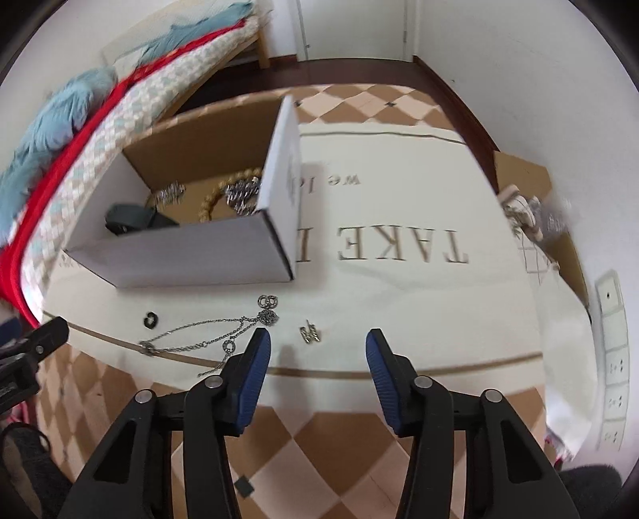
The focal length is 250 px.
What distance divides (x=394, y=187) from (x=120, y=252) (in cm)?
20.9

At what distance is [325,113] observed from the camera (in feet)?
0.816

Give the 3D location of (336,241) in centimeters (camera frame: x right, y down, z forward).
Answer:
(1.4, -2.1, 17.2)

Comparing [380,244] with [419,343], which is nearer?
[419,343]

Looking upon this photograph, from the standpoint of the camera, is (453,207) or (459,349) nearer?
(459,349)

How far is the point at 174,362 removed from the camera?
0.473 feet

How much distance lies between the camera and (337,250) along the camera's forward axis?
0.555 feet

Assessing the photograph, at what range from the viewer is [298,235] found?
0.177 m

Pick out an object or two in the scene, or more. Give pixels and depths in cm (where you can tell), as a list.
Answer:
- small metal charm (309, 333): 14.6 cm
- white cardboard box (191, 255): 12.6 cm
- smooth printed cloth (399, 319): 14.4 cm
- fine silver chain (208, 333)
- black ring (150, 319)

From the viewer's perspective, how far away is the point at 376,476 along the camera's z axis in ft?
0.341

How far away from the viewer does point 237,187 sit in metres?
0.201

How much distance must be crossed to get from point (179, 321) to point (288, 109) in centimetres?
16.8

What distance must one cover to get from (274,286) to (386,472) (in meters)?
0.140

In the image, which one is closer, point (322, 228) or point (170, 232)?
point (170, 232)

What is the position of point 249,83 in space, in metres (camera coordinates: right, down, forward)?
(-0.486, -1.353, 1.340)

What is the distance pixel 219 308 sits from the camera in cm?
15.9

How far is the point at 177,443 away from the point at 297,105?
369 mm

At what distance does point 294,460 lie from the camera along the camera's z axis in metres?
0.113
